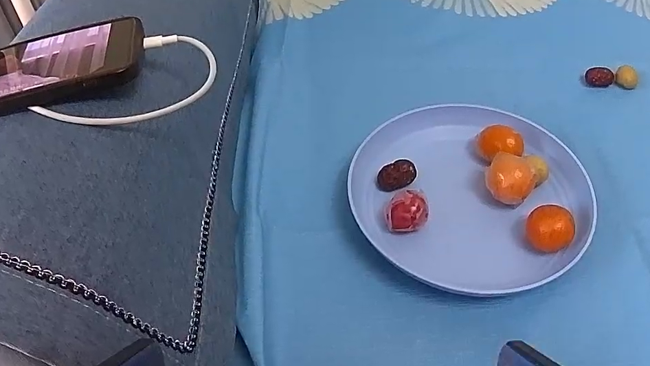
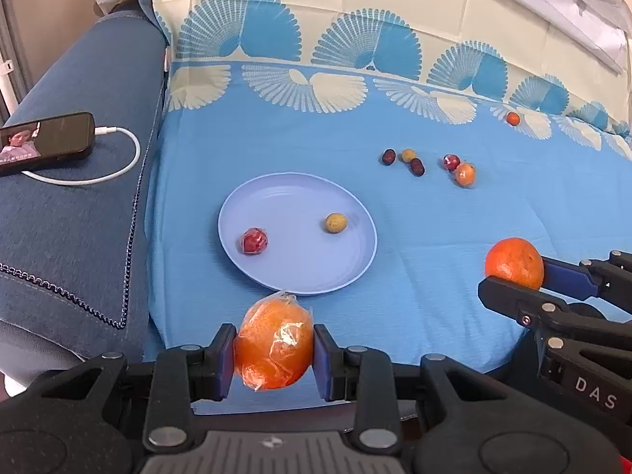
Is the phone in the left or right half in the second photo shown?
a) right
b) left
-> b)
